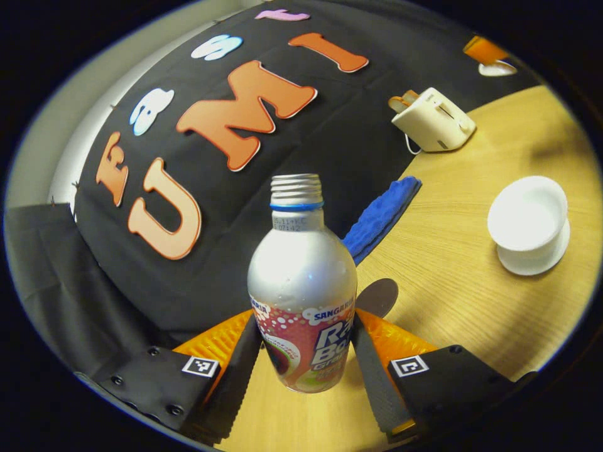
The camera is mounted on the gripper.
depth from camera for the spot at pixel (313, 332)
87 mm or so.

depth from camera for the spot at pixel (139, 306)
501 mm or so.

depth from camera for the spot at pixel (445, 307)
148 mm or so.

